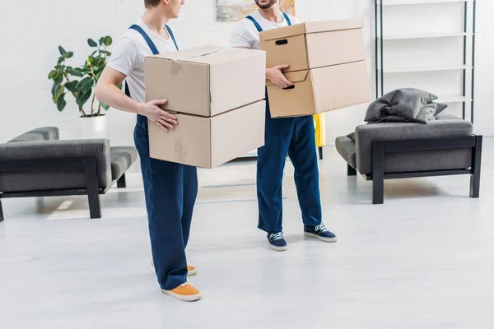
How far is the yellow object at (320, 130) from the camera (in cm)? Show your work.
Endpoints: (319, 113), (322, 147)
Real size ≈ 28.2 cm
Size in pixels = √((322 - 319)² + (147 - 113)²) = 34 px
Focal length ≈ 700 px
Depth = focal length · real size / size in pixels = 700 · 28.2 / 34 = 580.6 cm
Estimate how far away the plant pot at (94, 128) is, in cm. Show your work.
Endpoints: (79, 126), (106, 126)
Real size ≈ 23.5 cm
Size in pixels = 106 - 79 = 27 px
Depth = focal length · real size / size in pixels = 700 · 23.5 / 27 = 609.3 cm
